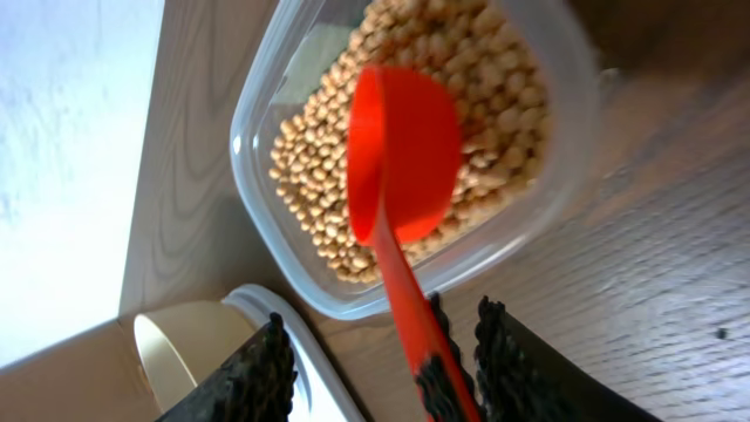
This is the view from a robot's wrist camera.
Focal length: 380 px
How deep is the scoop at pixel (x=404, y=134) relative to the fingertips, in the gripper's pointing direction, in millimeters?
44 millimeters.
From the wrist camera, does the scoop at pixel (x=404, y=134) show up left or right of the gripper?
For the scoop at pixel (x=404, y=134), it's right.
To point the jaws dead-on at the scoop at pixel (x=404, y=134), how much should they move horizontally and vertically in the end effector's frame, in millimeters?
The gripper should go 10 millimeters right and 44 millimeters up.
